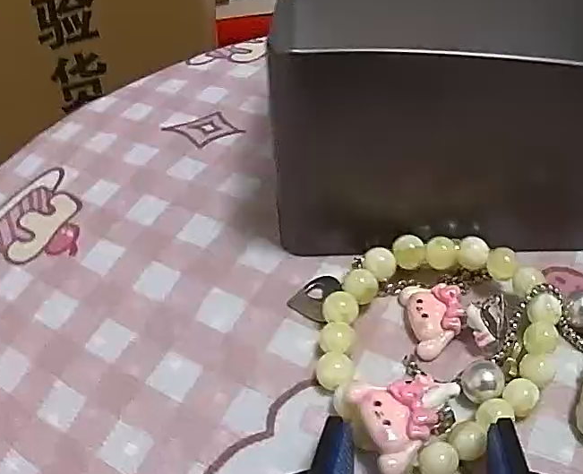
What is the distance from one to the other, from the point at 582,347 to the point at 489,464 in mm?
55

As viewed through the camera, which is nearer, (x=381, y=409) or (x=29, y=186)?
(x=381, y=409)

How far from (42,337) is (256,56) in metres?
0.17

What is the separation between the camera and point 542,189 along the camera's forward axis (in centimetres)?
14.9

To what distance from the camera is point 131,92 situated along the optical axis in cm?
25.2

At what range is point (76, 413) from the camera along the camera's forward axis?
136 millimetres

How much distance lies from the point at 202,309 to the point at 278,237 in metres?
0.04

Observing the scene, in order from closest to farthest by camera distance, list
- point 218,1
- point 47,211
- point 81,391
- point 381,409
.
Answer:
point 381,409 < point 81,391 < point 47,211 < point 218,1

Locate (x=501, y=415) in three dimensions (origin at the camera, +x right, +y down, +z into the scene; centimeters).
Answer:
(4.9, 4.2, 11.9)

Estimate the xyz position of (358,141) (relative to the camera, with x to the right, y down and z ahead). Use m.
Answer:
(0.017, -0.025, 0.141)

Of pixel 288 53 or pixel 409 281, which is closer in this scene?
pixel 288 53

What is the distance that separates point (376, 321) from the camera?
0.496 feet

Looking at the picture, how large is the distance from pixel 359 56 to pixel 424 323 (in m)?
0.07

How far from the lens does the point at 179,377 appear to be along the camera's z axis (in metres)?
0.14

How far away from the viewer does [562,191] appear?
0.15 m

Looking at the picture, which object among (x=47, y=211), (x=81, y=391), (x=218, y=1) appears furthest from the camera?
(x=218, y=1)

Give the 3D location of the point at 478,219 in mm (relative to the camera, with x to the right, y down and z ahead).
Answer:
(55, -6, 158)

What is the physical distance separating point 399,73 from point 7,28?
87.5 cm

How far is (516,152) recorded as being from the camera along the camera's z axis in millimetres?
140

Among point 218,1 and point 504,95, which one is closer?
point 504,95

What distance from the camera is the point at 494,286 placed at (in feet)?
0.51

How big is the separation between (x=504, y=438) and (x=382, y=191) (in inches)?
3.01

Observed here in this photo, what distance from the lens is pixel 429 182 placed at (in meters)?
0.15
